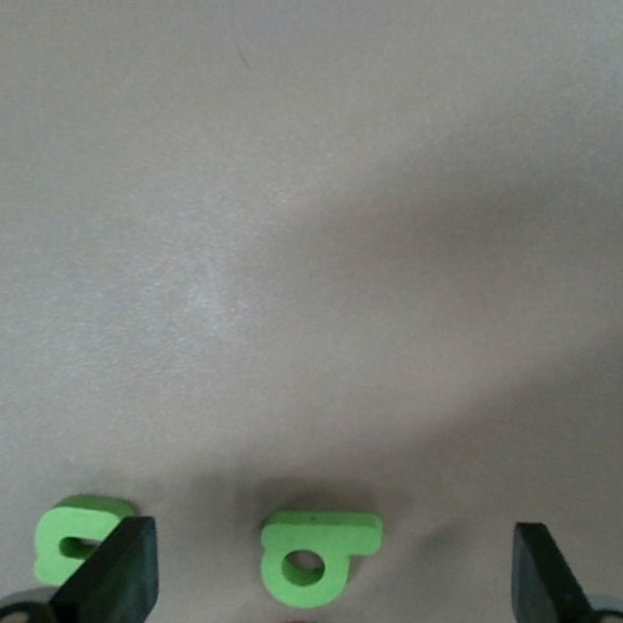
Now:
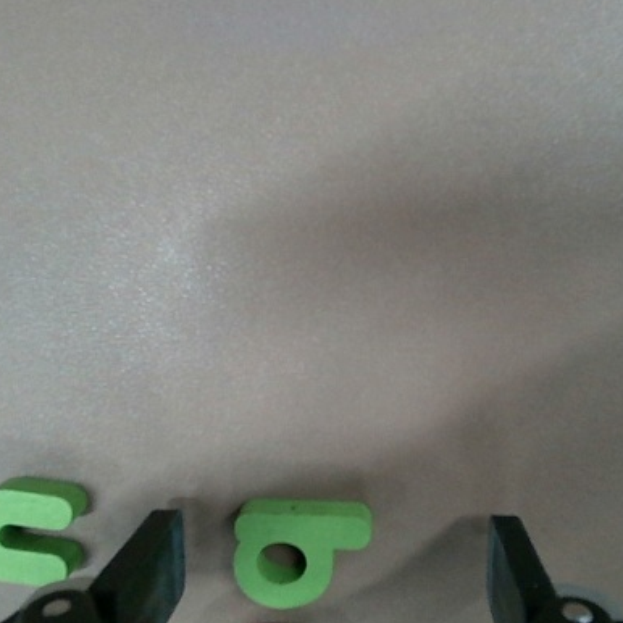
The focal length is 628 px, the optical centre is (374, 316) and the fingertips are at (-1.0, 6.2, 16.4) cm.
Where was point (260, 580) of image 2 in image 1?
[284, 582]
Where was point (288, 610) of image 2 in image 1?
[310, 610]
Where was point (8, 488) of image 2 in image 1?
[67, 505]
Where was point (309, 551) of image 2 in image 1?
[327, 557]
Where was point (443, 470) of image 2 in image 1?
[460, 476]
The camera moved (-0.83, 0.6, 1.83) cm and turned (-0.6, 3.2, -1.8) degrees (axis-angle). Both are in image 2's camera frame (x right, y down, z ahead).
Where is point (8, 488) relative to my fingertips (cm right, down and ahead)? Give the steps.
Same point in image 1: (67, 505)
Lens distortion: small
With the camera's turn undone = (67, 505) rotated by (0.6, -3.2, 1.8) degrees = (17, 493)
Shift in x = 17 - 8 = 9 px, too small to triangulate
Depth ≈ 14.7 cm
Right of the camera ≈ -8.7 cm
Down from the camera ≈ 4.1 cm
From the fingertips = (right, down, depth) - fingertips = (-8.7, 4.1, 14.7) - (-1.0, 6.2, 16.4) = (-7.7, -2.1, -1.7) cm
Between the fingers? no
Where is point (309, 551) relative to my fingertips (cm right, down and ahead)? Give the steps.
Same point in image 1: (327, 557)
Lens distortion: small
With the camera's turn undone = (327, 557) rotated by (0.6, -3.2, 1.8) degrees = (284, 549)
Shift in x = 284 - 309 = -25 px
Pixels from centre = 284 - 374 = -90 px
Depth = (focal length × move right - pixels from centre × move ahead) / shift = (628 × (-0.83) - (-90) × 1.83) / (-25) = (-521.24 - (-164.7)) / (-25) = -356.54 / (-25) = 14.3 cm
Right of the camera = (x - centre x) × depth / focal length = (309 - 374) × 14.3 / 628 = -1.5 cm
Down from the camera = (y - centre y) × depth / focal length = (551 - 316) × 14.3 / 628 = 5.4 cm
From the fingertips = (right, down, depth) - fingertips = (-1.5, 5.4, 14.3) - (-1.0, 6.2, 16.4) = (-0.5, -0.8, -2.1) cm
Between the fingers? maybe
